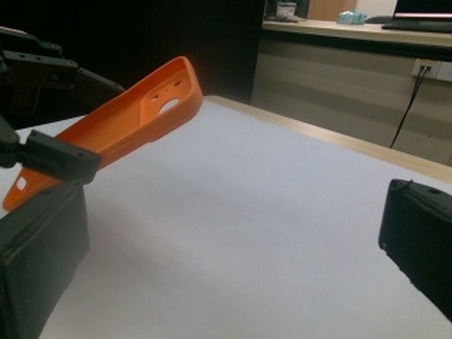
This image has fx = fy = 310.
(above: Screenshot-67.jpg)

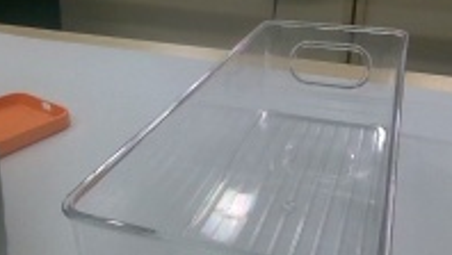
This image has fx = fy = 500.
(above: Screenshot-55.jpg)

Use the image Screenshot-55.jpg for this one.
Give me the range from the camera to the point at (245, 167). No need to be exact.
32 centimetres.
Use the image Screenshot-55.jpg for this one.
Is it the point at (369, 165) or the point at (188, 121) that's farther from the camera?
The point at (369, 165).
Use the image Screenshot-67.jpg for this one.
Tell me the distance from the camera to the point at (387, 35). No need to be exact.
125 centimetres.
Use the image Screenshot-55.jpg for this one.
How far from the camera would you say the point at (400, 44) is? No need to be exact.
33 centimetres.
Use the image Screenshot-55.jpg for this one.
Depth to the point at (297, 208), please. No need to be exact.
28 centimetres.
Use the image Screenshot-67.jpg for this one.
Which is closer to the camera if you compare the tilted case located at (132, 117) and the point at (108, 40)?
The tilted case located at (132, 117).
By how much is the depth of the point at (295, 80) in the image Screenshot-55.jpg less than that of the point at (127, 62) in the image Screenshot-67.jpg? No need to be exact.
70 centimetres.
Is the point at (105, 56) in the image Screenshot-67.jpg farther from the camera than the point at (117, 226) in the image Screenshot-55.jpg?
Yes.
